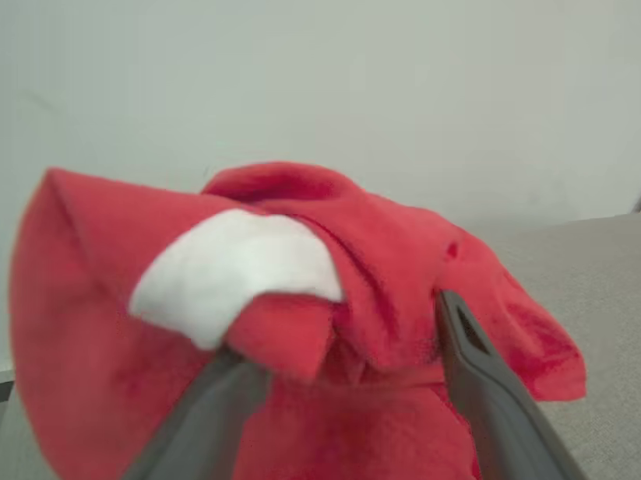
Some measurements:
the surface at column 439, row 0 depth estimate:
50.2 centimetres
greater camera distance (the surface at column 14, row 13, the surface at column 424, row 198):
the surface at column 424, row 198
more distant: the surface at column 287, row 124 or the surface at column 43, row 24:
the surface at column 287, row 124
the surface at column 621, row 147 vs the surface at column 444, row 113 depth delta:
18.2 centimetres
